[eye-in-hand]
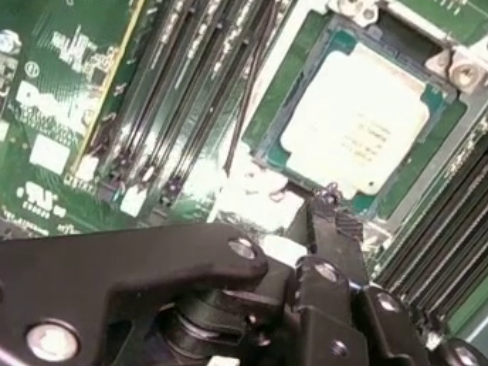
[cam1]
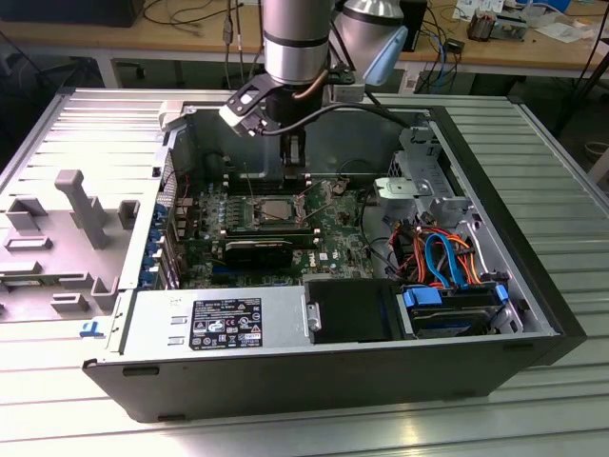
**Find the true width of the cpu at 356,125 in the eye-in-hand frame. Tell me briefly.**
About 4.3 cm.

